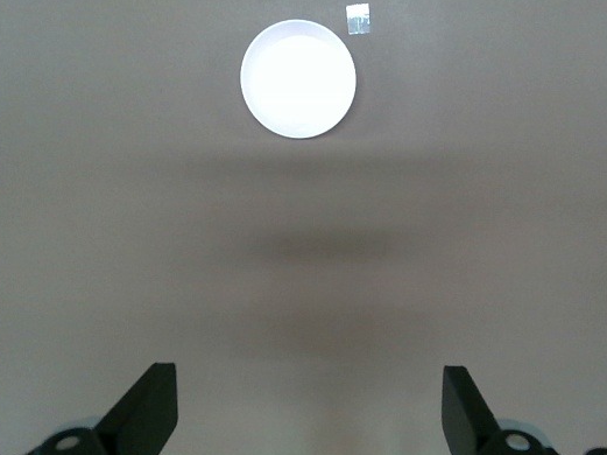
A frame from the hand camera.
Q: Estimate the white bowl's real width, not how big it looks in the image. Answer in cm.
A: 13.0cm
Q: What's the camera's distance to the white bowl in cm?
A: 51.3cm
